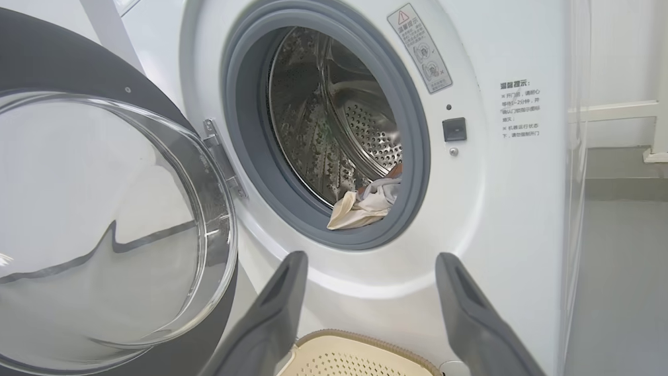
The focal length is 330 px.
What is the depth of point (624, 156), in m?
1.033
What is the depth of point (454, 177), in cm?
35.1
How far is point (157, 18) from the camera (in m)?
0.433
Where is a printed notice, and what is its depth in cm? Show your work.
Position in the image: (405, 21)
Endpoints: (399, 10), (443, 88)
Apparent size = √((443 − 399)² + (88 − 10)²) = 90 px
Physical size ≈ 8.1 cm
Distance = focal length × physical size / apparent size = 330 × 8.1 / 90 = 29.7 cm
